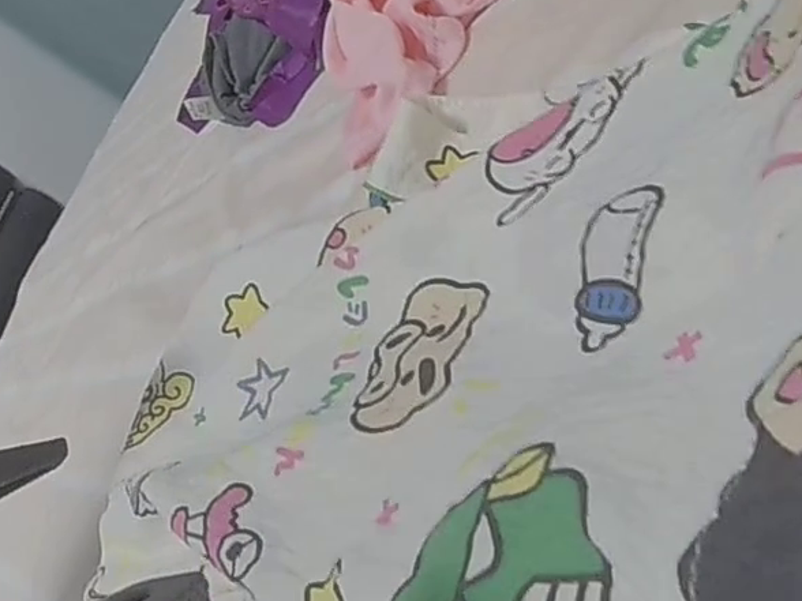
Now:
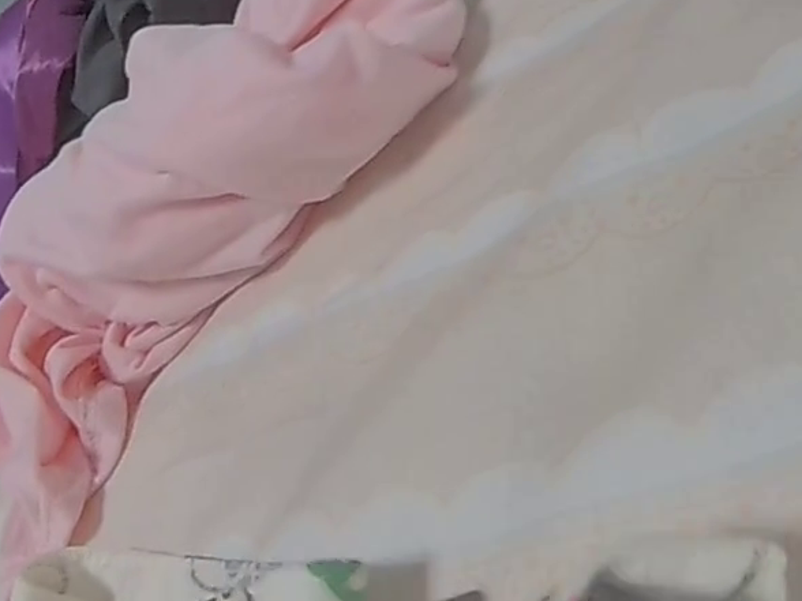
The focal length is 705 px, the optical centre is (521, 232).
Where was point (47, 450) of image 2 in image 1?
[402, 49]
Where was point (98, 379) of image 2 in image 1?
[436, 12]
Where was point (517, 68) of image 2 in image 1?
out of view
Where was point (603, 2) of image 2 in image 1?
out of view
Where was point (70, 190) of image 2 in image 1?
out of view
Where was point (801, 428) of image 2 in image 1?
out of view
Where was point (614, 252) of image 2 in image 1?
out of view
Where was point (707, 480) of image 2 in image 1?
out of view
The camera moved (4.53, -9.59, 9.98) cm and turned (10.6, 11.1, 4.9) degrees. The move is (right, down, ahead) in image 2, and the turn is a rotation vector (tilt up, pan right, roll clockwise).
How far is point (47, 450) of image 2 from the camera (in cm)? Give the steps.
In image 1: (402, 49)
Lens distortion: too large to triangulate
Depth by eye ≈ 21.5 cm
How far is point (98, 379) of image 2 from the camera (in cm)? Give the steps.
In image 1: (436, 12)
Lens distortion: too large to triangulate
Depth by eye ≈ 24.8 cm
